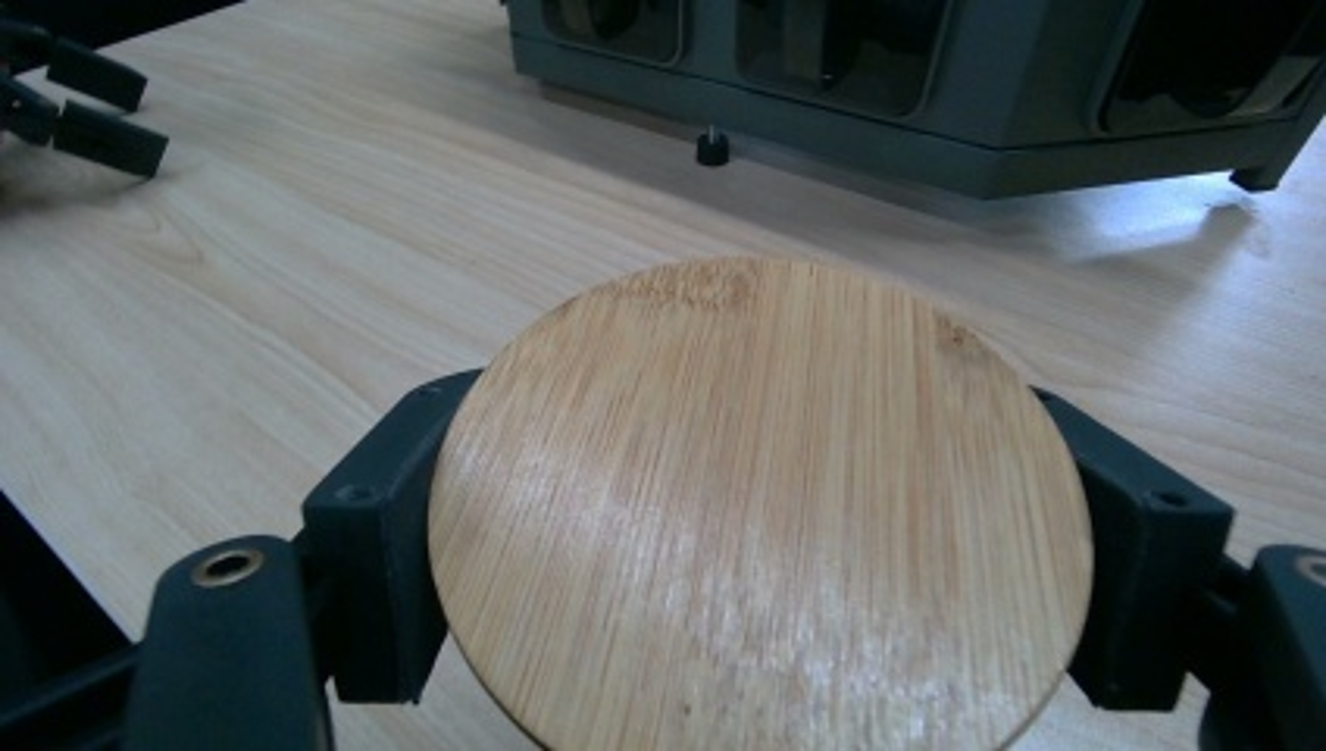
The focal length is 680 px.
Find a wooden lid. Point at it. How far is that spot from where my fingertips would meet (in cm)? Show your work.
Where the fingertips would meet: at (714, 426), depth ≈ 11.2 cm
Wooden lid: at (645, 505), depth ≈ 7.0 cm
Ahead = object depth - fingertip depth = 7.0 - 11.2 = -4.2 cm
Right of the fingertips ≈ -1.0 cm
Down from the fingertips ≈ 0.5 cm
Straight-line distance = √(ahead² + right² + down²) = √((-4.2)² + (-1.0)² + 0.5²) = 4.3 cm
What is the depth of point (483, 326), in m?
0.25
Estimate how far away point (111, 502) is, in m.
0.20
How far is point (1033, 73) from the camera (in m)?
0.23
